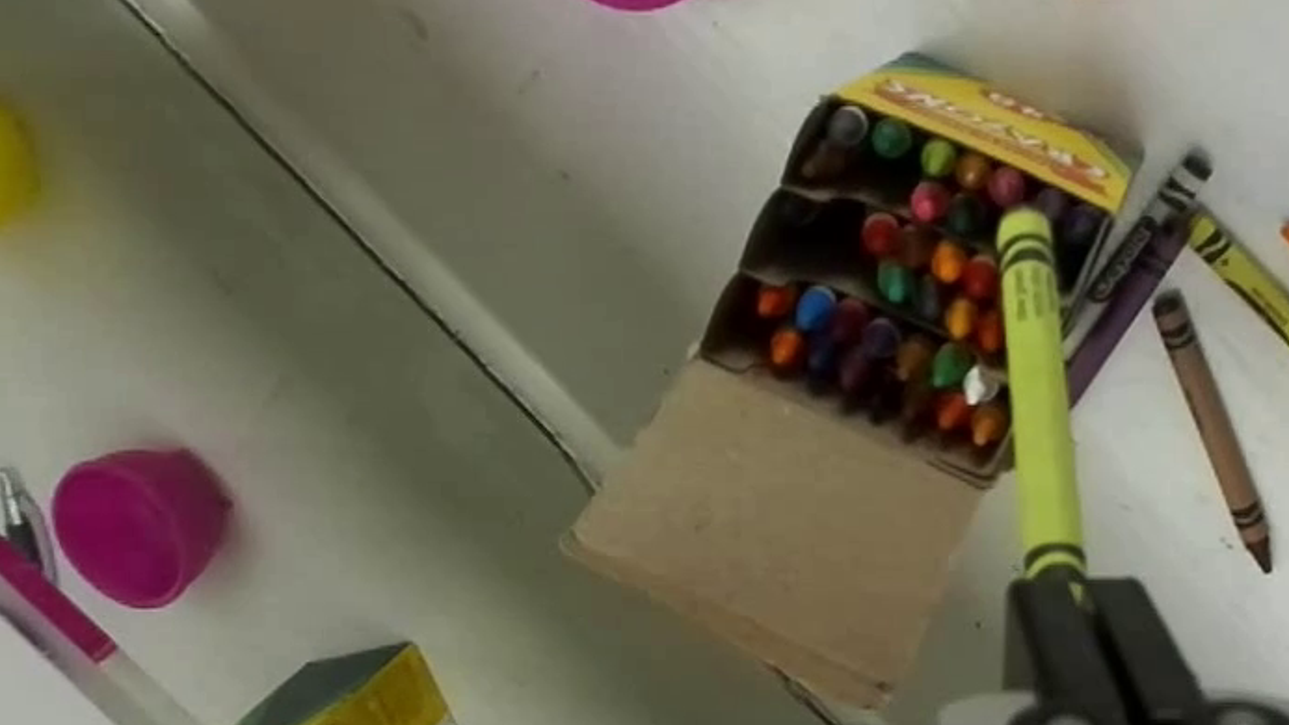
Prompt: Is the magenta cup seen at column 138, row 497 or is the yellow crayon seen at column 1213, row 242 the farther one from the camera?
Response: magenta cup

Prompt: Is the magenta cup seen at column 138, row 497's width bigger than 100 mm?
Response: No

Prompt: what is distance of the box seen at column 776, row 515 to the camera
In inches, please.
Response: 11.2

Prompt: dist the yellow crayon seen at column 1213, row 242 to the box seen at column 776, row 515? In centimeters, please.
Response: 17.0

